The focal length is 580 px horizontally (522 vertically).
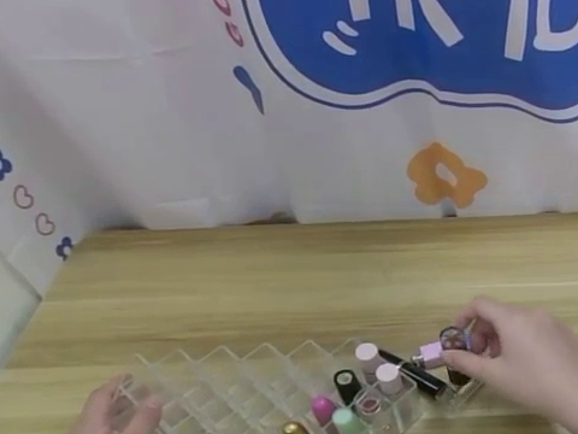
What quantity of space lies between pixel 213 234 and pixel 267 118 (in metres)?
0.202

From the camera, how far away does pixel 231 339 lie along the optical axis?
0.626 metres

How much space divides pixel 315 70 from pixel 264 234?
25.8 cm

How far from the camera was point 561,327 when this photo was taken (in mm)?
395

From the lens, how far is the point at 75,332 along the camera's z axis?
2.272 ft

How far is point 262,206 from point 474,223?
260mm

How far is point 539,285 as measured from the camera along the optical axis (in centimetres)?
58.4

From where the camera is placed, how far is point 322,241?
71.8cm

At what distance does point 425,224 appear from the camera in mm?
708

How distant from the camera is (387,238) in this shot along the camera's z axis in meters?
0.698

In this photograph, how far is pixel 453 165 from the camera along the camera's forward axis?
0.642 m

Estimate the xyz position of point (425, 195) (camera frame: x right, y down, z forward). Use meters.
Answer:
(0.157, -0.031, 0.687)

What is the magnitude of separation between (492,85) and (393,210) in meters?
0.225

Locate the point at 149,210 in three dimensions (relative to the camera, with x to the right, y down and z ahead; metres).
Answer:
(-0.155, -0.005, 0.783)

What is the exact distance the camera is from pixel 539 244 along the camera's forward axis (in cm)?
63.9

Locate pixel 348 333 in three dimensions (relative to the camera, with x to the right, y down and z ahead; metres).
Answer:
(0.057, 0.130, 0.594)
